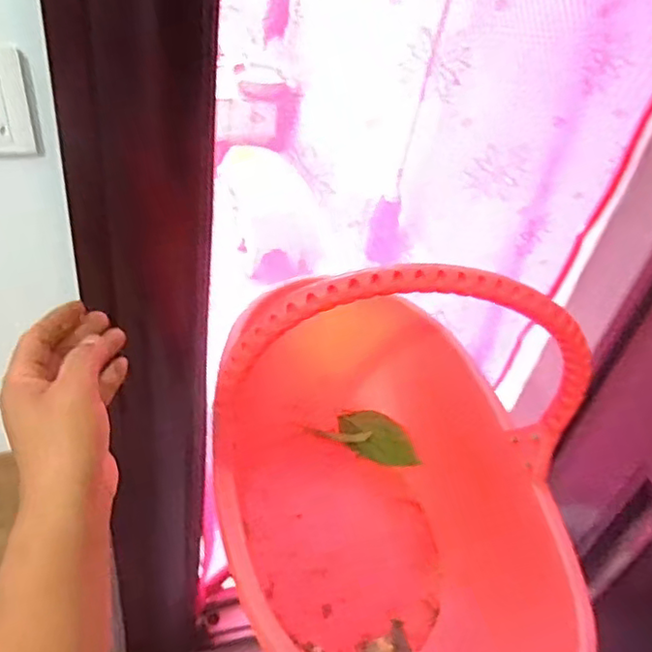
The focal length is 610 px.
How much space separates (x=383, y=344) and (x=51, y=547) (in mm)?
535

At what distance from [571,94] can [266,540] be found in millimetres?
857

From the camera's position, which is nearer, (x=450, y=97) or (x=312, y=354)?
(x=312, y=354)

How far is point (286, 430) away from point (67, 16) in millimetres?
526

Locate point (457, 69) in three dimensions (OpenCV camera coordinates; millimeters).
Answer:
(195, -382, 911)

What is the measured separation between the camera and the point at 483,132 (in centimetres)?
99.1

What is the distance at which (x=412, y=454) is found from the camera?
0.78 meters

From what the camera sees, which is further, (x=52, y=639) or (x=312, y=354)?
(x=312, y=354)

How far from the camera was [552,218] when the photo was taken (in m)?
1.21

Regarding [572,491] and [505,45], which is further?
[572,491]

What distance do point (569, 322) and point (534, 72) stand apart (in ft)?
1.98

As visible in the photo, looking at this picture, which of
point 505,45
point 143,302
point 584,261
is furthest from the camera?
point 584,261

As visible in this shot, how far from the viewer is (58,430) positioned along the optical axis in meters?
0.34

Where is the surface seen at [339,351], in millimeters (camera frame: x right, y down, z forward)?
(17, 33, 809)

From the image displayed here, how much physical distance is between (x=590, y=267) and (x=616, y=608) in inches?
25.81

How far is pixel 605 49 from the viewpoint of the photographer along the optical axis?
3.318 ft

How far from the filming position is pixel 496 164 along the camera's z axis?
102.9 cm

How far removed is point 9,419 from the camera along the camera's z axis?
350 millimetres

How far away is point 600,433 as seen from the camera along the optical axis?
106.7cm

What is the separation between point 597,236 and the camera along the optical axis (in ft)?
4.14

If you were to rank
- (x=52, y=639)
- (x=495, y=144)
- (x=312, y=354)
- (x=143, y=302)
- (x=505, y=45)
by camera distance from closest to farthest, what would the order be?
1. (x=52, y=639)
2. (x=143, y=302)
3. (x=312, y=354)
4. (x=505, y=45)
5. (x=495, y=144)

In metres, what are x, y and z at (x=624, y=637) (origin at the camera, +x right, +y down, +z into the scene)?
(0.464, 0.486, 0.978)

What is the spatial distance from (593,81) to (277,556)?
91.6 cm
